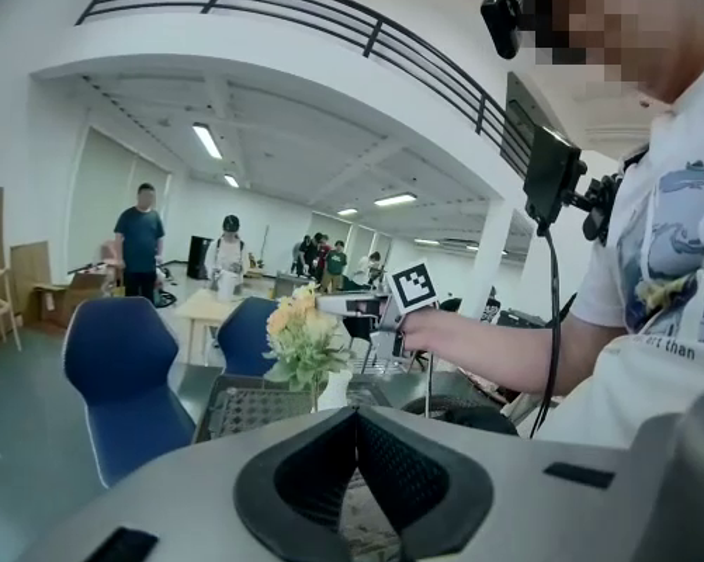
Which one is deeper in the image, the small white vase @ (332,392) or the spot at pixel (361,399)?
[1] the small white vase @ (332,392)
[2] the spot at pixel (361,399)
2
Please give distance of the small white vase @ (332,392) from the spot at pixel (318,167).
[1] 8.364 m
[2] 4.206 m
2
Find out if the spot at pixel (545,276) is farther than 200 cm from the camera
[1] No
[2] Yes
2
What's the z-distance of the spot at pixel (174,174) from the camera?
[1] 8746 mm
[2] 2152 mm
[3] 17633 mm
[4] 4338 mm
4
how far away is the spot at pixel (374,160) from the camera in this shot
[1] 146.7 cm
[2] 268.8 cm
2
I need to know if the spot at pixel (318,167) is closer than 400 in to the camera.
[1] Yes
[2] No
1
